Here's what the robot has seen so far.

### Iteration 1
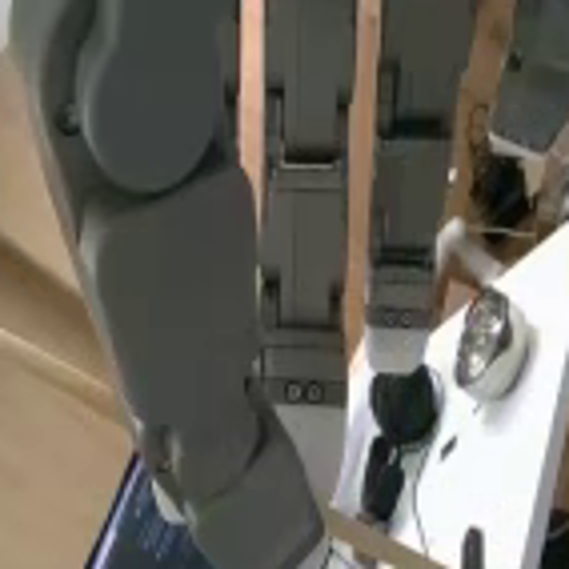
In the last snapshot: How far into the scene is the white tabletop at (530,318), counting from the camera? 70 cm
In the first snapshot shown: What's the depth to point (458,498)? 69 cm

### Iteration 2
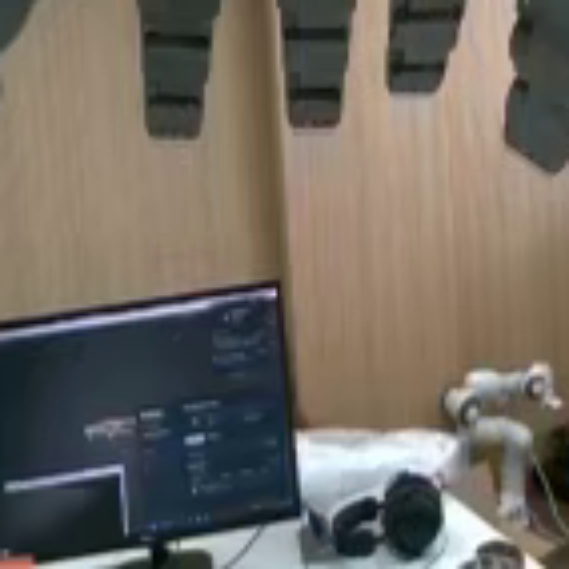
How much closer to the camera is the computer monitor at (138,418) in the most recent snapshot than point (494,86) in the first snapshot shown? 226 cm
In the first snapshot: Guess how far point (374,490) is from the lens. 89 cm
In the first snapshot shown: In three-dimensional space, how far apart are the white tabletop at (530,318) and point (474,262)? 200 cm
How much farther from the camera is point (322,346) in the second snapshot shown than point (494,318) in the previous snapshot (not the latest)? 195 cm
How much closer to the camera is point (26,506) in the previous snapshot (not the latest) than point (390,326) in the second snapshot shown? 38 cm
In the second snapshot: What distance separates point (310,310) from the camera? 264 cm
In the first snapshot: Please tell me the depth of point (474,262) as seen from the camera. 261 cm
